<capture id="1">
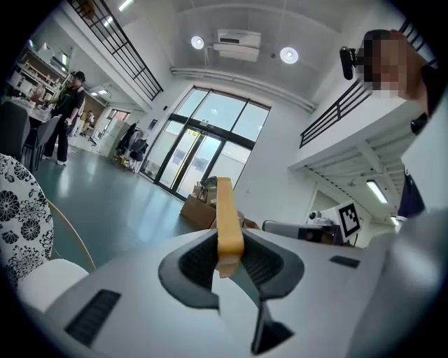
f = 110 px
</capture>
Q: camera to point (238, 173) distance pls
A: 3.18m
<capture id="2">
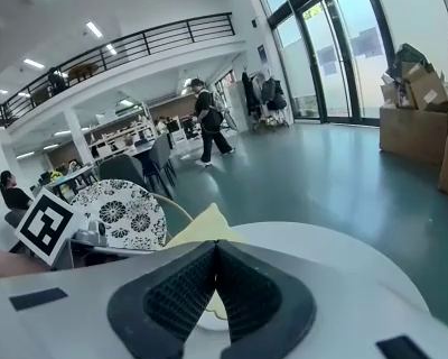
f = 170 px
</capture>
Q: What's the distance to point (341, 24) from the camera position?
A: 1.77m
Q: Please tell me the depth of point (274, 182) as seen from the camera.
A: 1.98m
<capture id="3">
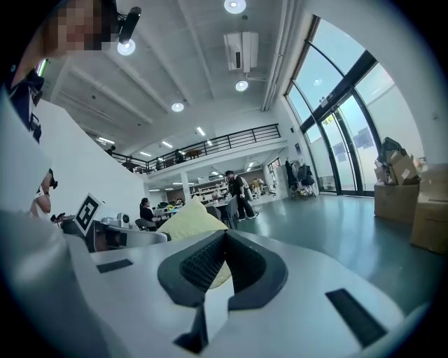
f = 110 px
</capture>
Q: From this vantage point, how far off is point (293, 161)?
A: 3.59m
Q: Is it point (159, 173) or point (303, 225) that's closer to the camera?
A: point (303, 225)
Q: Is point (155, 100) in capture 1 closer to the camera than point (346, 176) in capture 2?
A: no
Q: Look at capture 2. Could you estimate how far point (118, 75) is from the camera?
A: 3.26m
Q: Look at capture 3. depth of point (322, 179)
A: 2.96m
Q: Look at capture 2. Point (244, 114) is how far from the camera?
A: 4.89m
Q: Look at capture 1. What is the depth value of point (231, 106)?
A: 3.53m
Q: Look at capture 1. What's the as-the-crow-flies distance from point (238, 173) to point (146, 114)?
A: 4.49m
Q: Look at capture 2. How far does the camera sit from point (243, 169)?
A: 2.61m
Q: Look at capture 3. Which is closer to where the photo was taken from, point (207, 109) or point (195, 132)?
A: point (207, 109)
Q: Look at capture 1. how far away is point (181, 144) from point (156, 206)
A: 2.28m
